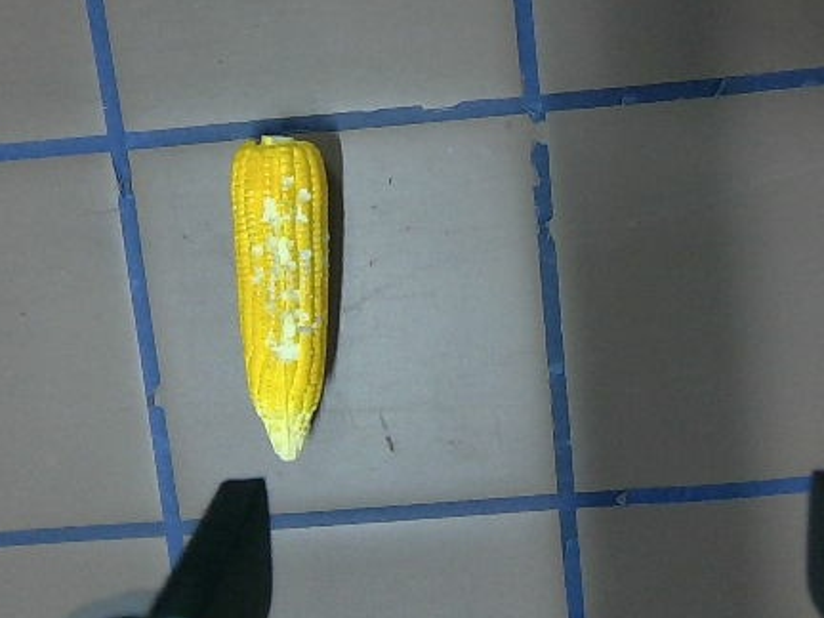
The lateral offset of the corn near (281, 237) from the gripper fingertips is 109 mm to the left.
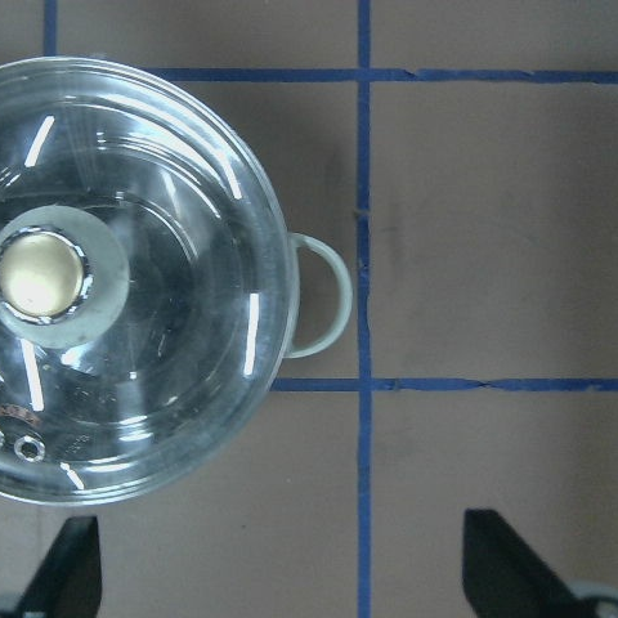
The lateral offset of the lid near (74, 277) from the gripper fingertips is 84 mm to the left.
